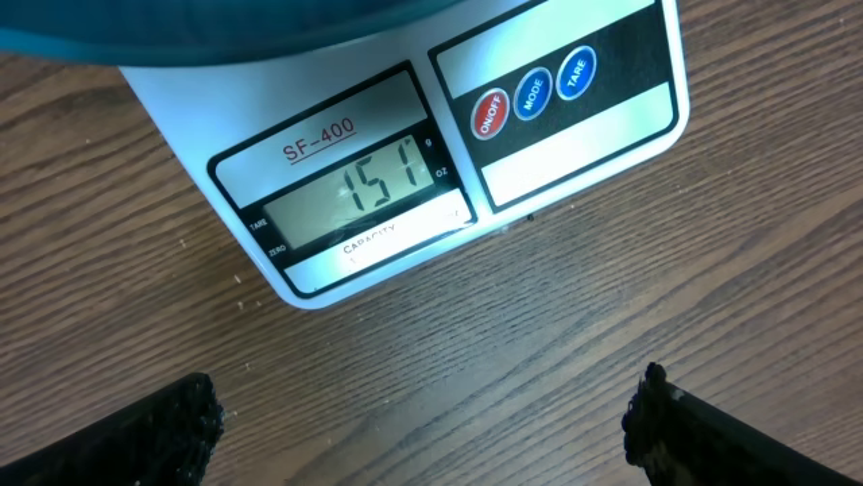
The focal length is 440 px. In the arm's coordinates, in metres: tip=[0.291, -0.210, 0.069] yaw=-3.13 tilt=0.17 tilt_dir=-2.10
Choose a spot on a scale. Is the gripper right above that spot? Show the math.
Scale: at (372, 147)
Going straight down, the gripper lands at: (413, 269)
Error right in the image ~ -0.012 m
Error up in the image ~ 0.048 m
Image right, in the arm's axes = (cos(yaw), sin(yaw)) = (cos(-3.13), sin(-3.13)) = (-1.000, -0.012)
Image up, in the arm's axes = (-sin(yaw), cos(yaw)) = (0.012, -1.000)
Move = error right * image right + error up * image up = -0.012 * (-1.000, -0.012) + 0.048 * (0.012, -1.000) = (0.013, -0.048) m
New position = tip + move = (0.291, -0.210) + (0.013, -0.048) = (0.304, -0.258) m
Length of the move = sqrt(0.013**2 + (-0.048)**2) = 0.050 m
Lined up (within 0.02 m)? 0.050 >= 0.02, so no
